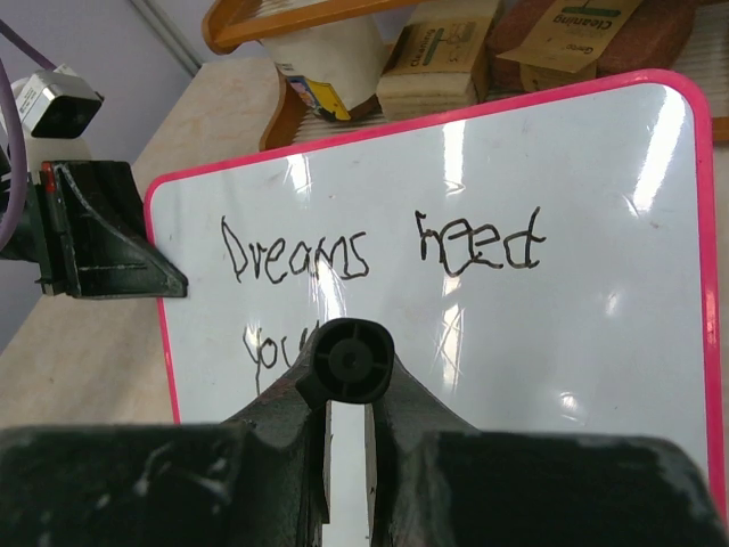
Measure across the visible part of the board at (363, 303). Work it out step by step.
True span ≈ 34.7 cm
Opposite edges: (159, 312), (717, 289)
Span in pixels = √((717 − 159)² + (312 − 289)²) = 558 px
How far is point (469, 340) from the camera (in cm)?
24.2
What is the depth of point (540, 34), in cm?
39.9
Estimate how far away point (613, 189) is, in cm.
20.5
